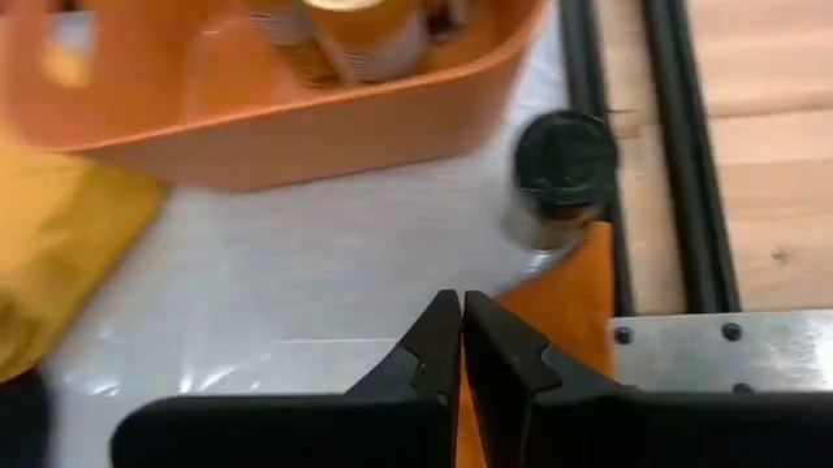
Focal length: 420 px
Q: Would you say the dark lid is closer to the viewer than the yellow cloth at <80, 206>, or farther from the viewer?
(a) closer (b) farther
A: a
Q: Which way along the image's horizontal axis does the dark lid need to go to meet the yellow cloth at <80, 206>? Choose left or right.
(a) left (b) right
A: a
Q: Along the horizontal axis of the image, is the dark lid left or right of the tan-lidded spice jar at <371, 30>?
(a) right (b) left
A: a
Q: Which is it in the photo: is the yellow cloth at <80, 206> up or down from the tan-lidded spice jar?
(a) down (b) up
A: a
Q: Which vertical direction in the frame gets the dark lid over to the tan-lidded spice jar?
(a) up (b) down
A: a
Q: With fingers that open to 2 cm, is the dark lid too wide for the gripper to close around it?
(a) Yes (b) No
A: a
